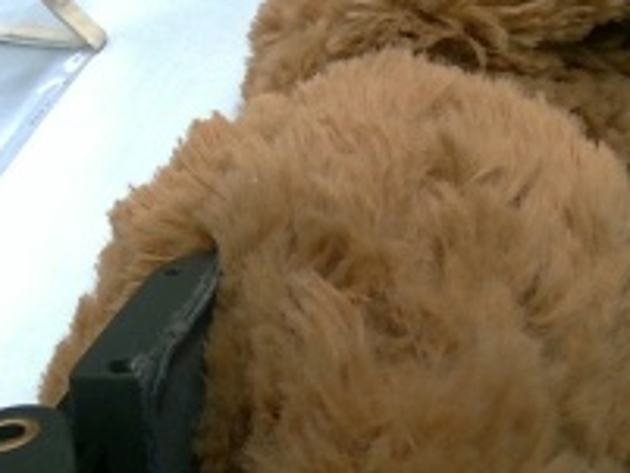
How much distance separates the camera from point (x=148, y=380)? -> About 7.1 cm.
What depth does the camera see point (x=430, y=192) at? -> About 9.1 cm.
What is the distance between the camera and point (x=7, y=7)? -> About 30.8 cm.
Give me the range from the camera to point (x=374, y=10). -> About 15.8 cm.
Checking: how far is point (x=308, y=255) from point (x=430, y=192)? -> About 1.8 cm.
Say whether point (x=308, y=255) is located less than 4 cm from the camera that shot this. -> Nope.
